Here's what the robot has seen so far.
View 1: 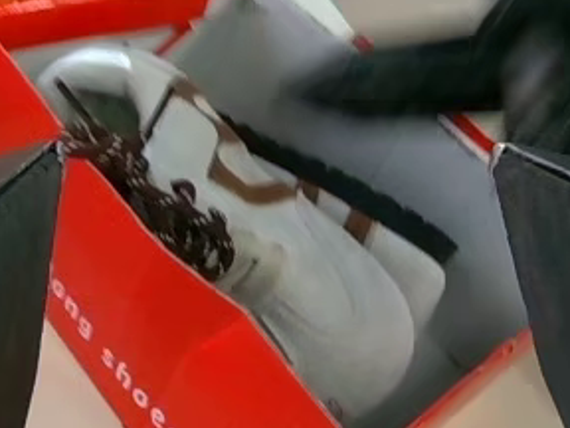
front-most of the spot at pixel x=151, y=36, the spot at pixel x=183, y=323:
spot at pixel x=183, y=323
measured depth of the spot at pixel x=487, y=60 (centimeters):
22.4
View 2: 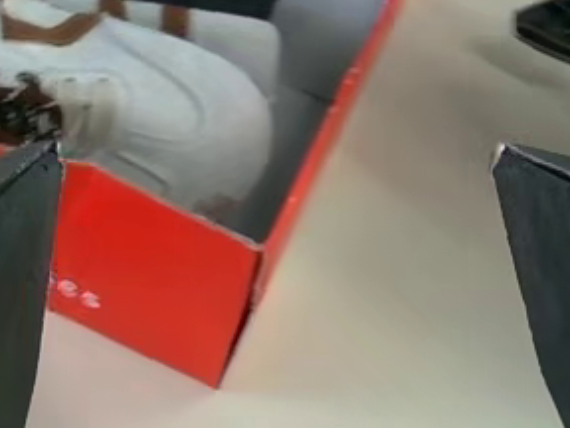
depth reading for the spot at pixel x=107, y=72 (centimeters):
21.7
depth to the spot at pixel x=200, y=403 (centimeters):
23.1
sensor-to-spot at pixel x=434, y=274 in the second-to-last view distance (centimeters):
28.0
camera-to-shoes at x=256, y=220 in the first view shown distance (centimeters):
23.5
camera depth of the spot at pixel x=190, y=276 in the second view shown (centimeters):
20.4
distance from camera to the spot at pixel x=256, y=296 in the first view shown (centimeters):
22.8
